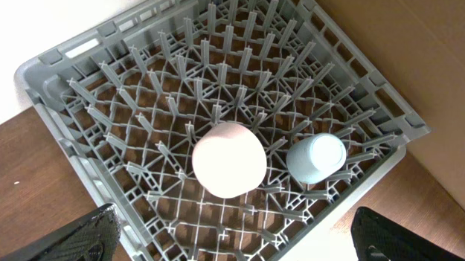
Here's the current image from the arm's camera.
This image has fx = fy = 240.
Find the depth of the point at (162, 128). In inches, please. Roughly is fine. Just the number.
18
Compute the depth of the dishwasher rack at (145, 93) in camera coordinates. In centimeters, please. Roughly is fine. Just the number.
47
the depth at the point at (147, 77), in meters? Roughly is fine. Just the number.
0.47
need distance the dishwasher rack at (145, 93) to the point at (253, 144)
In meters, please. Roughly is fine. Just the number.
0.25
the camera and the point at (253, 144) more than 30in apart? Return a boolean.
false
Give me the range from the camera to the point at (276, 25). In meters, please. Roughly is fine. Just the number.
0.54
